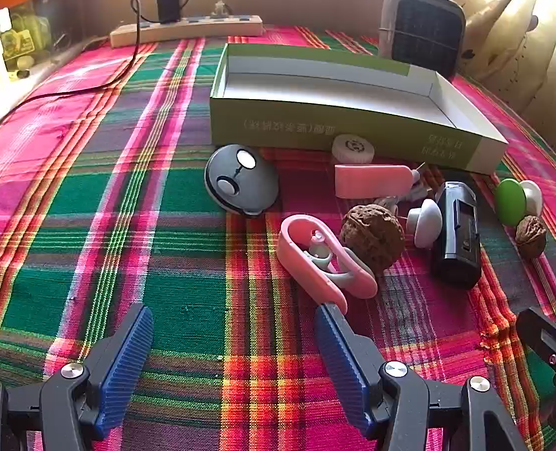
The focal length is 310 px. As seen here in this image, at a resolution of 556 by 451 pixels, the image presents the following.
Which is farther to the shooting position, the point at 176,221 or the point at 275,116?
the point at 275,116

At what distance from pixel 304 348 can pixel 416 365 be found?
5.2 cm

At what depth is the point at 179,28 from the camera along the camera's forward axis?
0.399 m

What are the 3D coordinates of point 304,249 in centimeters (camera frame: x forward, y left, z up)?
(13.7, -1.2, -1.0)

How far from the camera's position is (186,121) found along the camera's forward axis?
0.221 meters

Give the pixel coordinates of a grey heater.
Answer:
(423,27)

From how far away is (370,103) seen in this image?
0.275 meters

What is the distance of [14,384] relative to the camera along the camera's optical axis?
81 mm

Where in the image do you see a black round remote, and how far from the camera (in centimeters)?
[241,181], 15.5 centimeters

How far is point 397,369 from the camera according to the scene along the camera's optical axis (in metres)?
0.076

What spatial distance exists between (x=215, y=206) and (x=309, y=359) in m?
0.093

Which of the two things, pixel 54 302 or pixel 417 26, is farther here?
pixel 417 26

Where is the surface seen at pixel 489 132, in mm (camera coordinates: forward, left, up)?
(220, -195, 82)

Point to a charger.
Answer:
(168, 3)

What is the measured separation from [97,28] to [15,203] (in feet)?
1.890

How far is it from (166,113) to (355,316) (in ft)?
0.684

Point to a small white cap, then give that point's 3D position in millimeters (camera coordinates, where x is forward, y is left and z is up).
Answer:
(353, 149), at (181, -47, 46)

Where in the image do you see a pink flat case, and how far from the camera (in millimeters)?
(373,181), 162 millimeters

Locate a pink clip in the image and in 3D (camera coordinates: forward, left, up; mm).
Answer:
(326, 258), at (129, -21, -14)

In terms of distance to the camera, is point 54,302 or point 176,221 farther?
point 176,221

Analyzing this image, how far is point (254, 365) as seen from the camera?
0.359 ft

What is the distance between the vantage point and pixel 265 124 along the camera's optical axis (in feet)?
0.611

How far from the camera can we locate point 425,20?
29.3 centimetres
